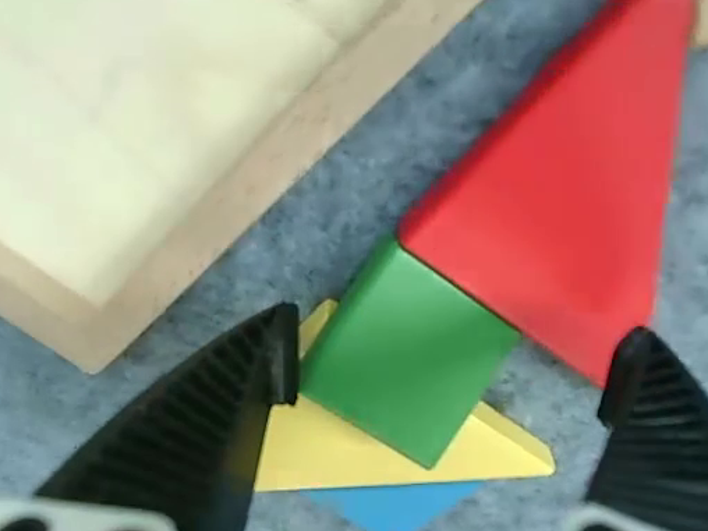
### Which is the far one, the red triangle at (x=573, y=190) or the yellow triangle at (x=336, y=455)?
The yellow triangle

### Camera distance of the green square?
About 12.3 centimeters

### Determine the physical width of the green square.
About 3.4 centimeters

